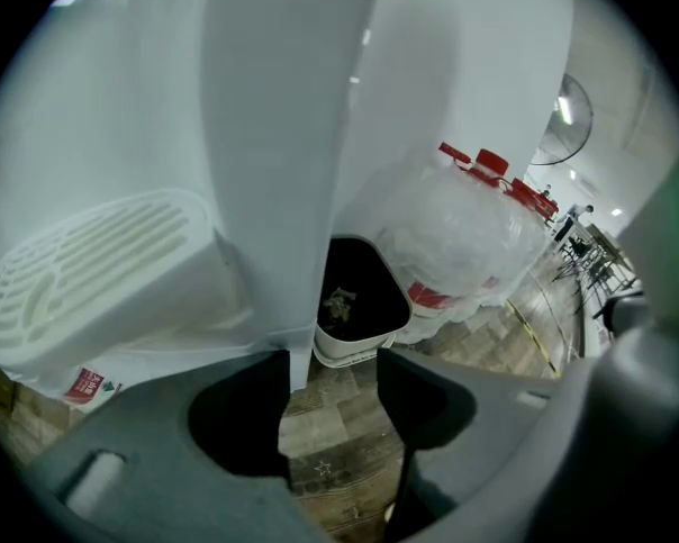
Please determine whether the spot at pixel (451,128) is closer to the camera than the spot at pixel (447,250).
no
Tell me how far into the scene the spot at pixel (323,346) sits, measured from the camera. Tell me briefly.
Looks like 12 in.
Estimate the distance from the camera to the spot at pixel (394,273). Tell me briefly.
15 in, roughly.
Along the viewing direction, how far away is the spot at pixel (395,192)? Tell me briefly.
Approximately 15 in.
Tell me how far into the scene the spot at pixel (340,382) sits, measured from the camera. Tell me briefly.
Approximately 15 in.
